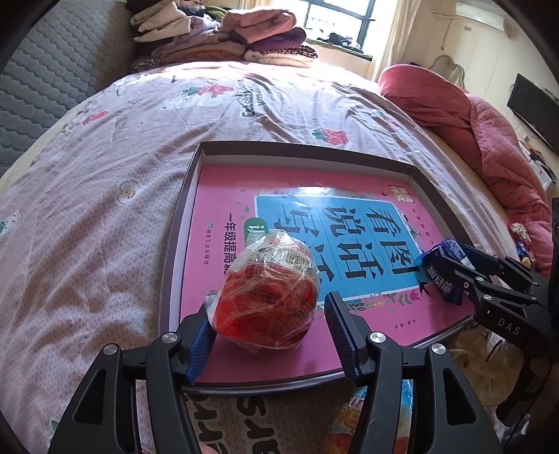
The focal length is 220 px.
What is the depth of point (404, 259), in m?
0.183
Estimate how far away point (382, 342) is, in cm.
7.0
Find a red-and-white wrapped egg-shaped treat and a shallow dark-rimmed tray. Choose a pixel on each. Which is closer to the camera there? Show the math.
Red-and-white wrapped egg-shaped treat: at (271, 293), depth ~ 8.9 cm
Shallow dark-rimmed tray: at (178, 224), depth ~ 14.6 cm
Comparison: 8.9 < 14.6
Answer: red-and-white wrapped egg-shaped treat
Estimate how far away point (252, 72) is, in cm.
50.6
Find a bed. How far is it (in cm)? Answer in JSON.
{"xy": [105, 217], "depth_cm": 15.6}
